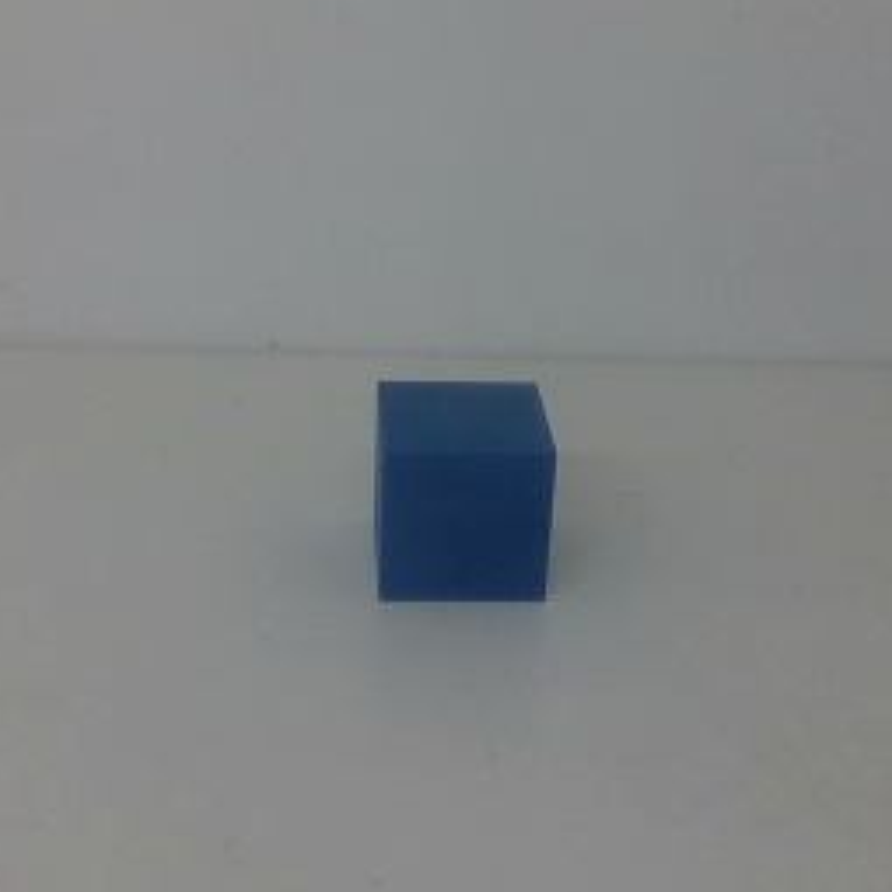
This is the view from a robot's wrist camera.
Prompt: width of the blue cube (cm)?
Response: Maybe 5.3 cm.

